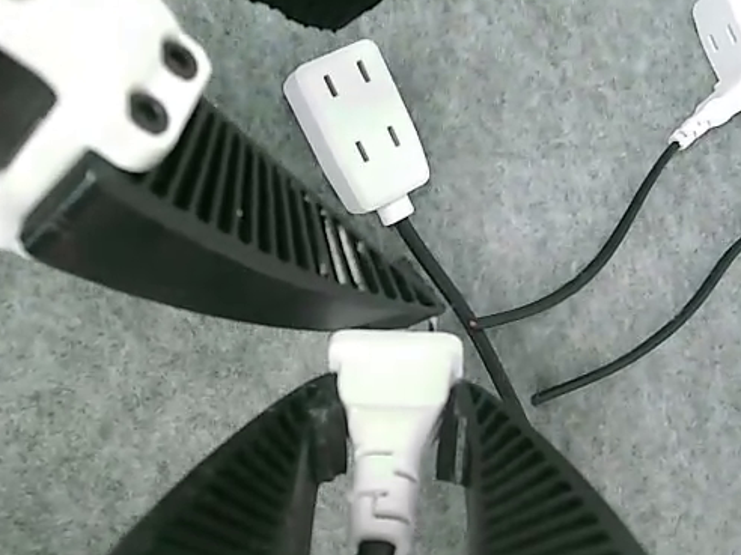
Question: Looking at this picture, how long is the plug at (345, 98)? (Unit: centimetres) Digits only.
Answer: 6.0

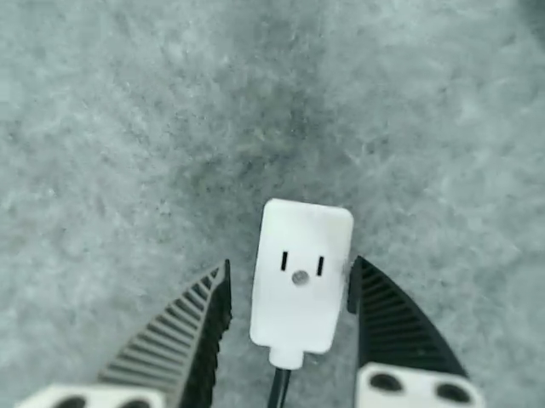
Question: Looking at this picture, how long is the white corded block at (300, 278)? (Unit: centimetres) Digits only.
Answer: 5.6

